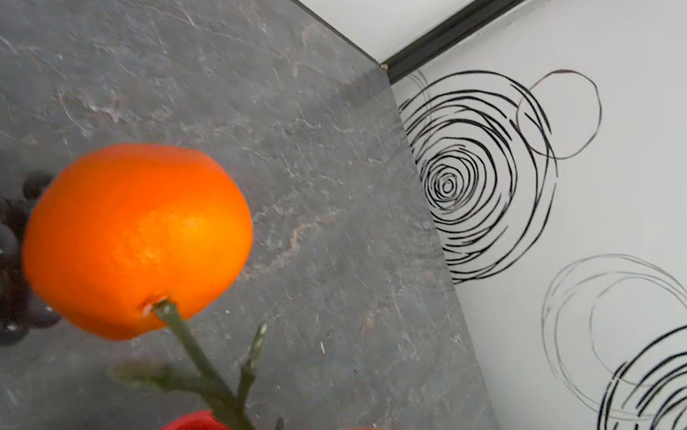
For this image, is the camera closer to the spot at x=410, y=405 or not, when compared with the spot at x=668, y=253? Yes.
For this image, is the camera closer to the spot at x=16, y=80 or not, when compared with the spot at x=653, y=9? Yes.
For this image, is the camera closer to the spot at x=582, y=234 or not, when compared with the spot at x=440, y=355? No.
